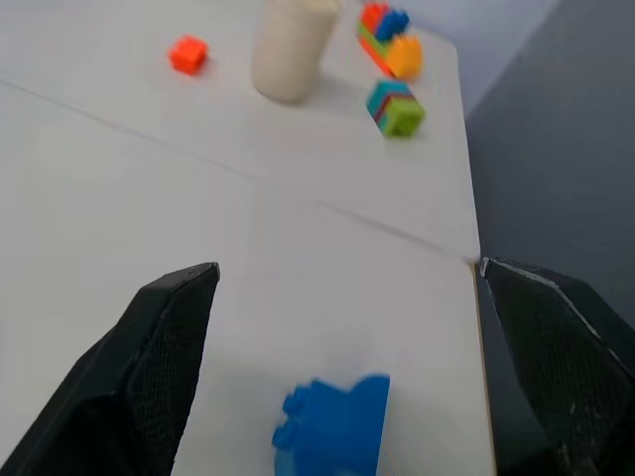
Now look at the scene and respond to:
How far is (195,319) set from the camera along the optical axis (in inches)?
3.37

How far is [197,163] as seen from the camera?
0.939 feet

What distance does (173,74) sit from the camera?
332 mm

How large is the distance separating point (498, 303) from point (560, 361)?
2.4 cm

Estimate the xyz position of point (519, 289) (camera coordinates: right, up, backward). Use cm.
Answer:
(4.6, -1.1, -8.6)

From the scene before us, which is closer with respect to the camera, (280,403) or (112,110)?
(280,403)

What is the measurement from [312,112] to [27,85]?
0.225 m

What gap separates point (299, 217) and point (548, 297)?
0.741ft

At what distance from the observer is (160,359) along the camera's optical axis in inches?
2.65

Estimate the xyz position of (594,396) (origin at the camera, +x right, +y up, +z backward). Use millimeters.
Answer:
(46, -26, -63)

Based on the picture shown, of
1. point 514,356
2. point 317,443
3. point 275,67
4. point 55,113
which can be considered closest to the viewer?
point 514,356

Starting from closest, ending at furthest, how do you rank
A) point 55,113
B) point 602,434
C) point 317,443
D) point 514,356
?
point 602,434 → point 514,356 → point 317,443 → point 55,113

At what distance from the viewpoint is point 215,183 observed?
0.921 ft

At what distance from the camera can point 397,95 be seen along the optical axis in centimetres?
39.0

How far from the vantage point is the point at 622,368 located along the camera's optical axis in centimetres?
5.8

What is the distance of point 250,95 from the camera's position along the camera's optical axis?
0.355 meters

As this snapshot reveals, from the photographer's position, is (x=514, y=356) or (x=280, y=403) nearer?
(x=514, y=356)

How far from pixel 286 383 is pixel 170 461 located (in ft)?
0.450

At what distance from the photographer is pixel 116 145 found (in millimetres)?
268

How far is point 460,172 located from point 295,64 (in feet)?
0.680

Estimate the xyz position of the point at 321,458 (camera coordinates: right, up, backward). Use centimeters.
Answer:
(0.4, -9.2, -16.2)

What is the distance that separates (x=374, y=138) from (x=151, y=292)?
0.343 metres

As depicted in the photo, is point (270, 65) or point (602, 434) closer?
point (602, 434)
